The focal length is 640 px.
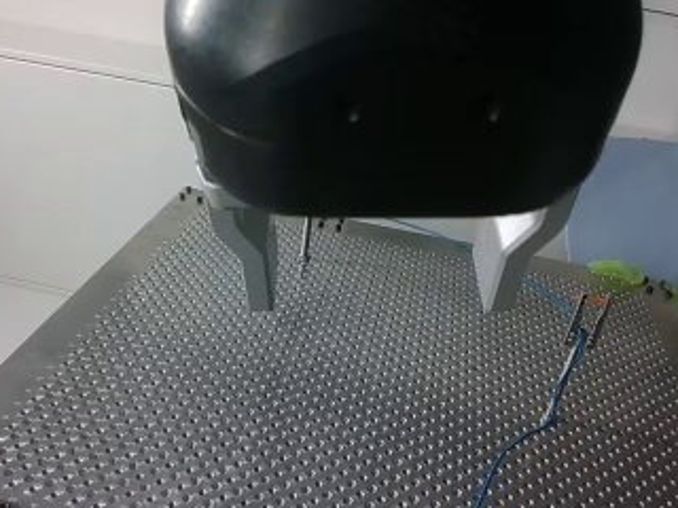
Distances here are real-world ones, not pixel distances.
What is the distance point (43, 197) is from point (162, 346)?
1204 mm

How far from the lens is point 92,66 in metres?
1.55

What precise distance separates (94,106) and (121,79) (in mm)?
111

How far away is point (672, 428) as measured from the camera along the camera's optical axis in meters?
0.74

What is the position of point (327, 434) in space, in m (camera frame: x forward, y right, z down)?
(0.656, -0.012, 0.186)

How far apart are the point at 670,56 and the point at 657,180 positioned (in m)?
0.37

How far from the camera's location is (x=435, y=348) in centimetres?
81.2

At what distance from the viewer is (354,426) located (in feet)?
2.21

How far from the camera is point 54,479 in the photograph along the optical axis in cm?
56.7

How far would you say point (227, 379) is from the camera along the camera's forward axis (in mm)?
709

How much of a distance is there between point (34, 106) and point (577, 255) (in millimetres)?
1327

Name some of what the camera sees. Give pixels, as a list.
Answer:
- blue cable (554, 409)
- clip (585, 318)

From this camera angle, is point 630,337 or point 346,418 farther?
point 630,337

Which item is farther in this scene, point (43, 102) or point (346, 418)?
point (43, 102)

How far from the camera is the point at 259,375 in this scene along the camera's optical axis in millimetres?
723

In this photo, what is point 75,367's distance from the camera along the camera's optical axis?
0.69 meters

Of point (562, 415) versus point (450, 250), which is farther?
point (450, 250)

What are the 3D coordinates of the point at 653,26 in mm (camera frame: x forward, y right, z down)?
(1482, 708, -512)
